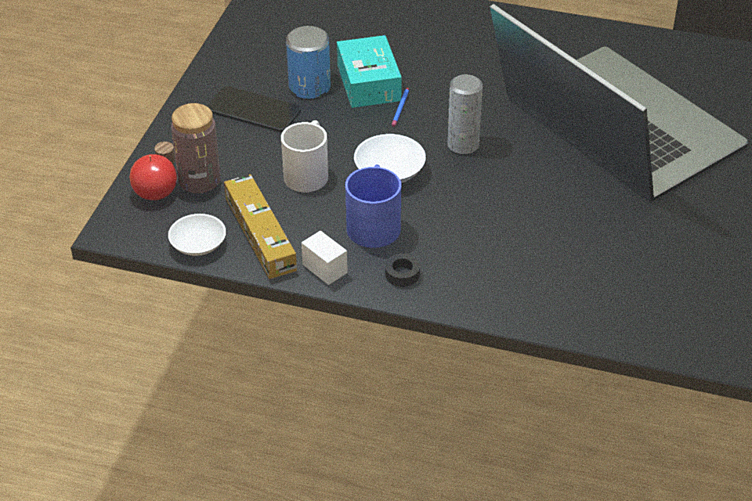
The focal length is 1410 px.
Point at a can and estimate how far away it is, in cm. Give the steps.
Pixel: (464, 114)
Edge pixels: (463, 154), (466, 74)
Span in pixels = √((466 - 463)² + (154 - 74)²) = 80 px
Actual span ≈ 13.9 cm
Distance from the camera = focal length × actual span / span in pixels = 1410 × 13.9 / 80 = 245.0 cm
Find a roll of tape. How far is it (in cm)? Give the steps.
Pixel: (403, 263)
Edge pixels: (385, 270), (419, 270)
Span in pixels = 419 - 385 = 34 px
Actual span ≈ 5.1 cm
Distance from the camera = focal length × actual span / span in pixels = 1410 × 5.1 / 34 = 211.5 cm
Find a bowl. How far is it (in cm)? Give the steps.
Pixel: (392, 155)
Edge pixels: (360, 145), (421, 165)
Span in pixels = √((421 - 360)² + (165 - 145)²) = 64 px
Actual span ≈ 10.9 cm
Distance from the camera = focal length × actual span / span in pixels = 1410 × 10.9 / 64 = 240.1 cm
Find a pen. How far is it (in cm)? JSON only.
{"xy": [400, 107], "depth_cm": 245.3}
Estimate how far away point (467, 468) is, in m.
2.796
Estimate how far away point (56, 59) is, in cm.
379.3
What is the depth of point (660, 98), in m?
2.461
